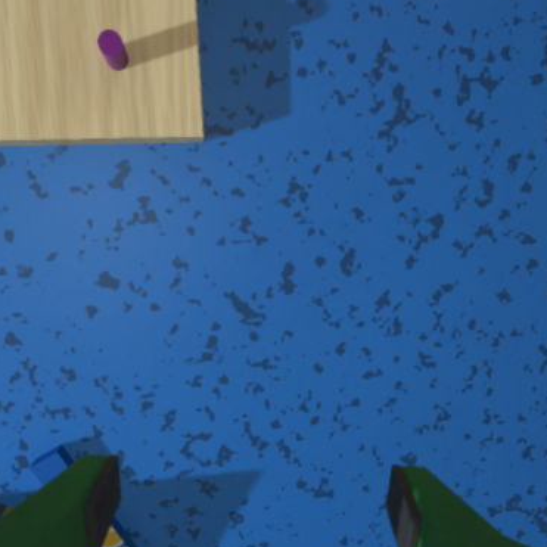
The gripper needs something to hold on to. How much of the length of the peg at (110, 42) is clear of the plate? 18 millimeters.
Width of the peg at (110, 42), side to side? 8 millimeters.
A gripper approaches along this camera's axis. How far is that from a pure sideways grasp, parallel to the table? 78°.
